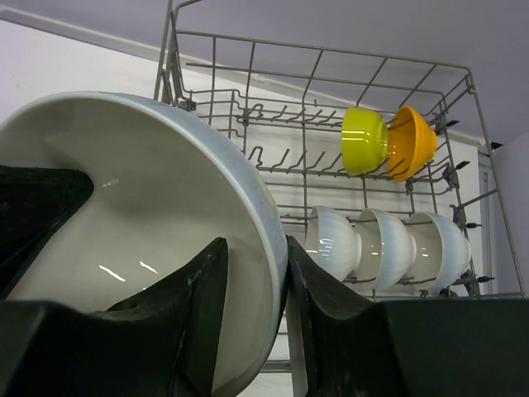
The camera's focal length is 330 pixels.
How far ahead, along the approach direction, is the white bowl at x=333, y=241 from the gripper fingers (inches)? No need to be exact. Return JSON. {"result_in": 6}
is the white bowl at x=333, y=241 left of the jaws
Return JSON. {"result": false}
